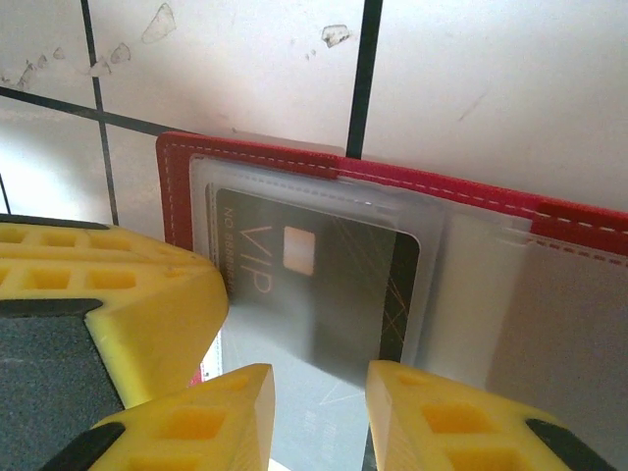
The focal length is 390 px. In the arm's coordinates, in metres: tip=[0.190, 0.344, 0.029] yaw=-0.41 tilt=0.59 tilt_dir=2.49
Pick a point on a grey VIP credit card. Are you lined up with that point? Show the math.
Grey VIP credit card: at (334, 285)
Going straight down, the gripper lands at: (344, 358)
Error right in the image ≈ -0.002 m
Error up in the image ≈ 0.021 m
Image right, in the arm's axes = (cos(yaw), sin(yaw)) = (cos(-0.41), sin(-0.41)) = (0.917, -0.399)
Image up, in the arm's axes = (-sin(yaw), cos(yaw)) = (0.399, 0.917)
Move = error right × image right + error up × image up = -0.002 × (0.917, -0.399) + 0.021 × (0.399, 0.917) = (0.007, 0.020) m
Target = tip + move = (0.190, 0.344) + (0.007, 0.020) = (0.197, 0.364) m
Distance to move = √(0.007² + 0.020²) = 0.021 m
Lined up (within 0.02 m)? 0.021 ≥ 0.02, so no
